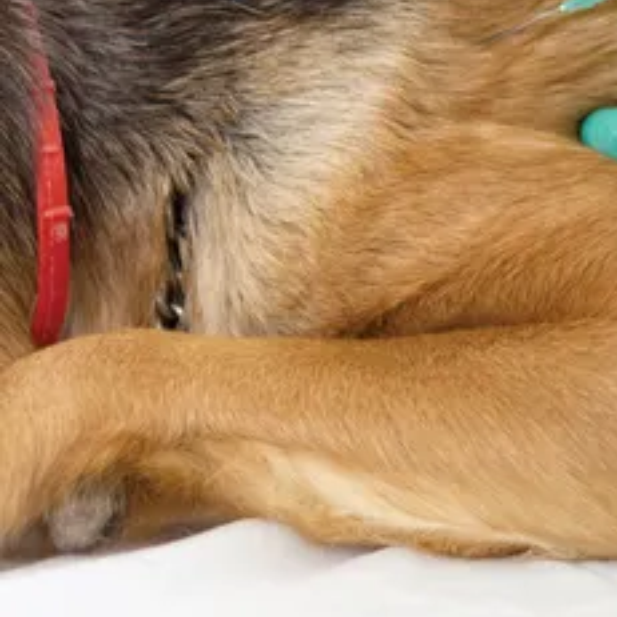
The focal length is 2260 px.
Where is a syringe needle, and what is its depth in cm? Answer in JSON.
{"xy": [564, 6], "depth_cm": 65.6}
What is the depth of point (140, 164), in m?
0.647
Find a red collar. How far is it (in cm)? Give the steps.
Location: (49, 204)
Edge pixels: (36, 17), (54, 343)
Apparent span = sqrt((54 - 36)**2 + (343 - 17)**2) = 326 px
Real span ~ 9.2 cm
Distance = focal length * real span / apparent span = 2260 * 9.2 / 326 = 63.8 cm
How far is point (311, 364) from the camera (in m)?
0.604
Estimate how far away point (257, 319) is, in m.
0.640
